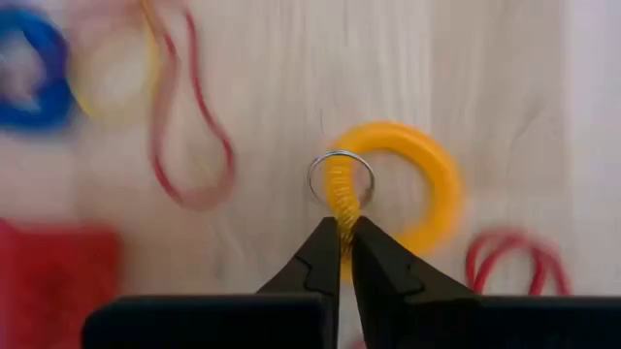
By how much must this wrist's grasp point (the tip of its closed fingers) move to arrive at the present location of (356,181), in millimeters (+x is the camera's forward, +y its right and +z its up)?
(11, 7, 16)

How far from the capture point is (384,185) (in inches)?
4.69

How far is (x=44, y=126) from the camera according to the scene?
0.412 ft

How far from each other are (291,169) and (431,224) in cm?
5.6

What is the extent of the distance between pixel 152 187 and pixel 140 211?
0.44 inches

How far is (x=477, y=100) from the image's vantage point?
118 millimetres

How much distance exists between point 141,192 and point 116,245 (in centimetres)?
2.3

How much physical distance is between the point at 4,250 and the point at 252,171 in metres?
0.102

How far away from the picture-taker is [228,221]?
0.403 feet

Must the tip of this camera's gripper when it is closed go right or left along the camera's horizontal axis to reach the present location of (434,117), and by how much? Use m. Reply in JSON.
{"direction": "right", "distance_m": 0.036}

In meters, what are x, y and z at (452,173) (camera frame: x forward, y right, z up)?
(0.114, 0.051, 0.001)

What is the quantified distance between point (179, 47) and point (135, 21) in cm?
2.2

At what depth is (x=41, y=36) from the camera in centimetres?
12.7

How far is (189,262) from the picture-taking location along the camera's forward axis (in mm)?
123

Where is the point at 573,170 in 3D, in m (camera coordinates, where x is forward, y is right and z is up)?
(0.114, 0.096, 0.002)

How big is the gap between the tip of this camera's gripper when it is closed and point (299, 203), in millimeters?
21

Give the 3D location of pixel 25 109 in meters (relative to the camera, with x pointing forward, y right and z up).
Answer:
(0.127, -0.117, 0.028)

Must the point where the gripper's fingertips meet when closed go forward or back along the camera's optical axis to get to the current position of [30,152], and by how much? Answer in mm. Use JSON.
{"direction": "forward", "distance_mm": 21}

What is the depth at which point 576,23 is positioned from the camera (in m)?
0.116

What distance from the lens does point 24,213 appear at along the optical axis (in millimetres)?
129

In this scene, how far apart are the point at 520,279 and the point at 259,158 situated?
0.107 metres

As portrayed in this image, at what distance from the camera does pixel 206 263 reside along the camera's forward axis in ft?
0.404
